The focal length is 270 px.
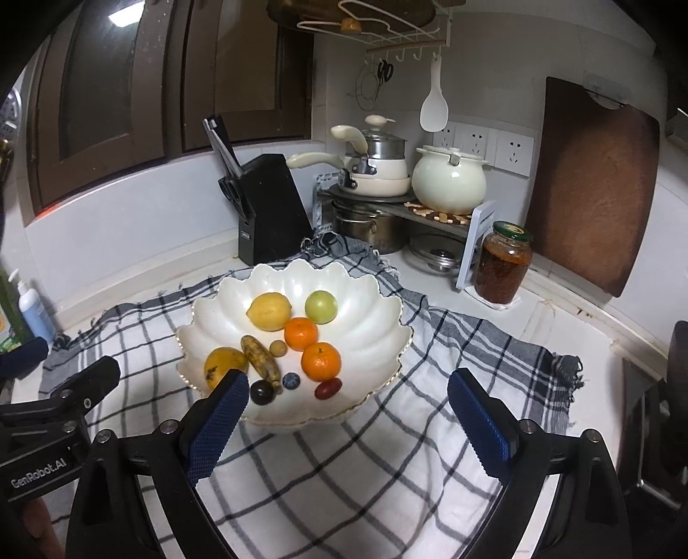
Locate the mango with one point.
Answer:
(224,363)

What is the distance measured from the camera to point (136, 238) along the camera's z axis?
418 mm

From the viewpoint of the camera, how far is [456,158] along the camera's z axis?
1.329ft

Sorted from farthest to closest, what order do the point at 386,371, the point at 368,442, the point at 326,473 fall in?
the point at 386,371
the point at 368,442
the point at 326,473

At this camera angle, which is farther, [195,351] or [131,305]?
[131,305]

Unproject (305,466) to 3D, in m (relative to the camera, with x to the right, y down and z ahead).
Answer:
(-0.042, 0.169, 0.222)

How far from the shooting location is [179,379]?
0.965 ft

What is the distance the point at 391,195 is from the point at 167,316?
0.51m

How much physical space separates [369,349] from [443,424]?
5.37 inches

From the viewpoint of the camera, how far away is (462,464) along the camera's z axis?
218 millimetres

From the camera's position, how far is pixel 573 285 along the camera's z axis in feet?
1.44

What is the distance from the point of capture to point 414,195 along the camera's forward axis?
1.862 feet

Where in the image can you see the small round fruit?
(277, 347)

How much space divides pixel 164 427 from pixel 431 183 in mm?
527

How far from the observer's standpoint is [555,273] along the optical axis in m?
0.47

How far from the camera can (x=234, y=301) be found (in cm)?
37.5

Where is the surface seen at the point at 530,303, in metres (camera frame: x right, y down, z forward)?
(0.393, 0.017, 0.472)

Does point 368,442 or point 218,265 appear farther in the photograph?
point 218,265

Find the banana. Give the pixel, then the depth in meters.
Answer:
[258,359], 0.292 meters

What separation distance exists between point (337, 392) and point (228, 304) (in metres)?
0.21

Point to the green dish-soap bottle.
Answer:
(9, 318)
